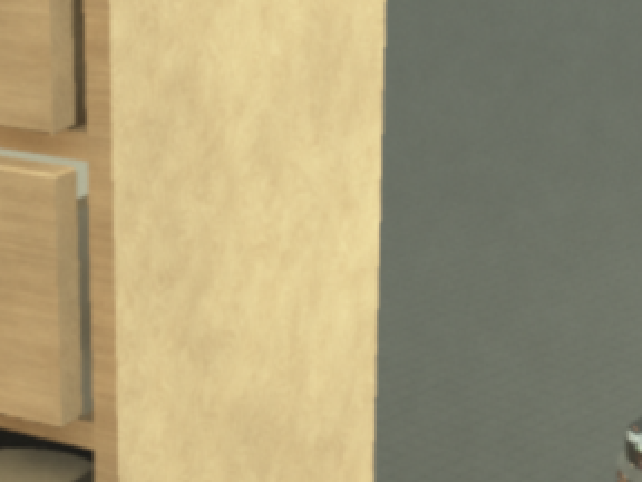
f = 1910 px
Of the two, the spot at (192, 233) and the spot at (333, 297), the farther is the spot at (333, 297).
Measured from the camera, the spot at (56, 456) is 74.5 centimeters away.
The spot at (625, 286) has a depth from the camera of 172.5 centimeters.
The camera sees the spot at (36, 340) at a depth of 61.0 centimeters.
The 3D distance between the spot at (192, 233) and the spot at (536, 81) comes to 193.3 centimeters.
